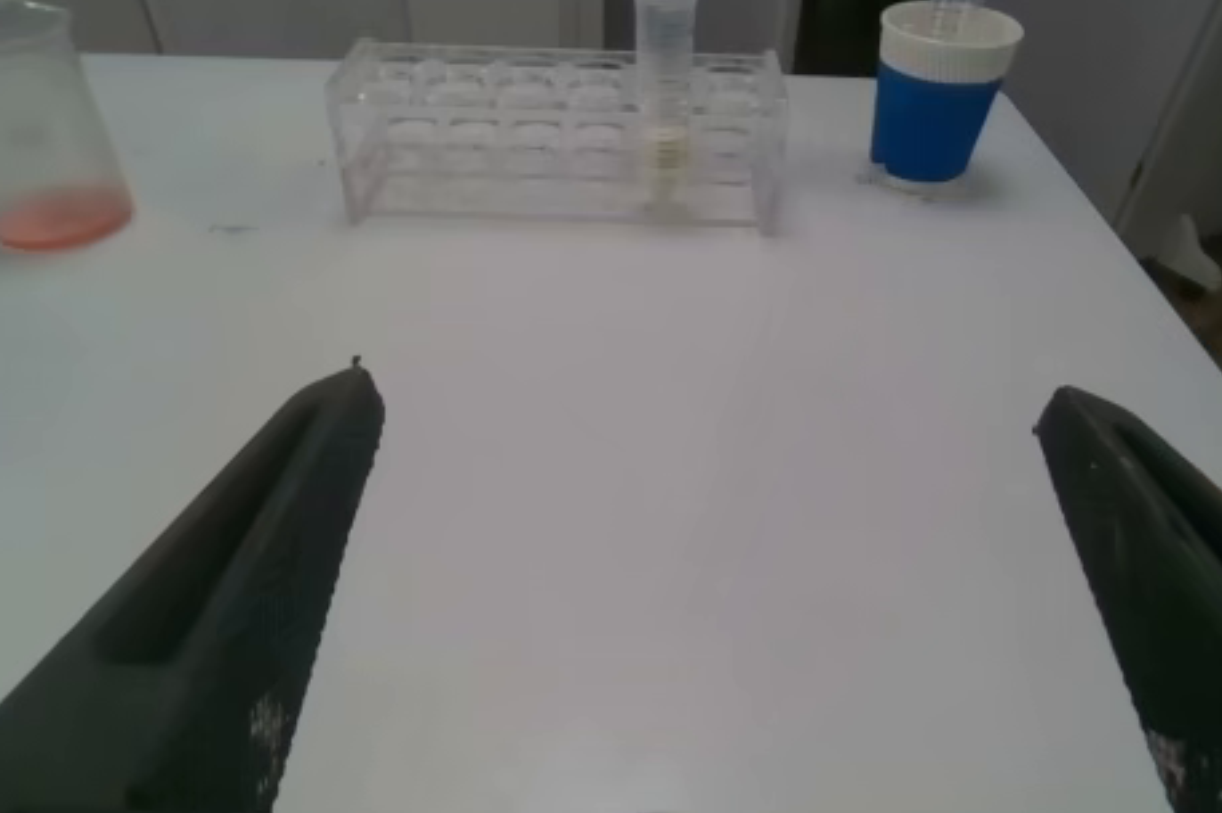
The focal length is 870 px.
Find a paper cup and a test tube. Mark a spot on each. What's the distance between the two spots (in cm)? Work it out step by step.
Paper cup: pixel (939, 76), depth ~ 47.3 cm
Test tube: pixel (659, 22), depth ~ 43.1 cm
Difference across the image ~ 15.5 cm
Depth difference = 47.3 - 43.1 = 4.2 cm
Total distance = sqrt(difference across the image**2 + depth difference**2) = sqrt(15.5**2 + 4.2**2) = 16.1 cm
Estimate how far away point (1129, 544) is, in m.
0.10
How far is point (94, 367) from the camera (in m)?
0.38
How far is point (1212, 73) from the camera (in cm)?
144.3
